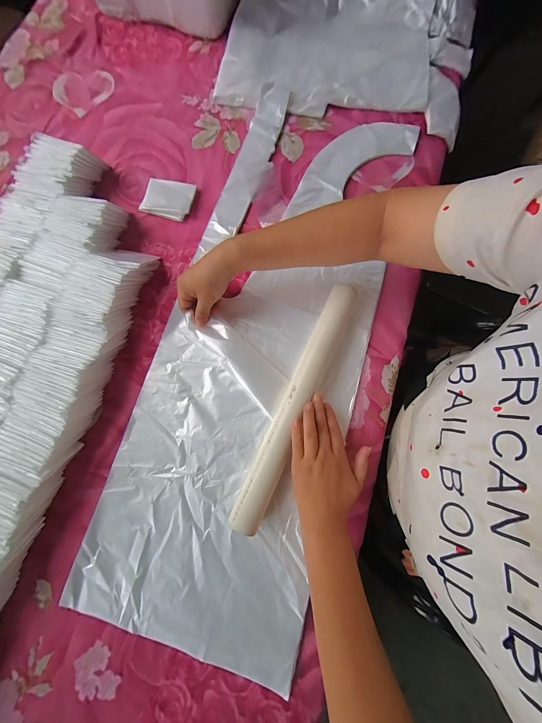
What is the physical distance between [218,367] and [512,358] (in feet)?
1.08

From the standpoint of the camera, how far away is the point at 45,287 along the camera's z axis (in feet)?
1.24

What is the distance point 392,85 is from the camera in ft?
1.51

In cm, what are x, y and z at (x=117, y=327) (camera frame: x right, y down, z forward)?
(-22.8, -5.0, 36.9)

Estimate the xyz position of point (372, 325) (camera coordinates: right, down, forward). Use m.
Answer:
(0.159, -0.057, 0.390)

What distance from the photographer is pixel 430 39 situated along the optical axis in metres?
0.48

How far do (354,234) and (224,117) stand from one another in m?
0.41

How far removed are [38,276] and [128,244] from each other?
13.9cm

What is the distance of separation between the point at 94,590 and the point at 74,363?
300 mm

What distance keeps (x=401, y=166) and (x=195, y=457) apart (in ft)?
1.96

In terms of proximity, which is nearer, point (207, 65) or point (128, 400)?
point (128, 400)

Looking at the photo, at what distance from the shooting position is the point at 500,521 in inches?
6.93

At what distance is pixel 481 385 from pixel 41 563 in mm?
566

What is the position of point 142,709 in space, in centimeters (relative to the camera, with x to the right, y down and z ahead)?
(-15.3, 41.2, 29.5)

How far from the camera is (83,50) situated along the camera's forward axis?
19.98 inches

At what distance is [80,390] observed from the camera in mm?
340

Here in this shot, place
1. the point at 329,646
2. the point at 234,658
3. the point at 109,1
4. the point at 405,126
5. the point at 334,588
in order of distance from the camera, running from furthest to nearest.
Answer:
the point at 109,1, the point at 405,126, the point at 234,658, the point at 334,588, the point at 329,646

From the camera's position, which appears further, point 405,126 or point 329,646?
point 405,126

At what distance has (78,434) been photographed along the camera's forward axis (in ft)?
1.17

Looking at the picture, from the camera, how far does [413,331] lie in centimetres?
57.9

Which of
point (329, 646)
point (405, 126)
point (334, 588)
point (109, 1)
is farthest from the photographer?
point (109, 1)

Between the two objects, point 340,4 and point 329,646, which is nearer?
point 329,646

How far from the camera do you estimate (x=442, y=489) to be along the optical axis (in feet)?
0.73
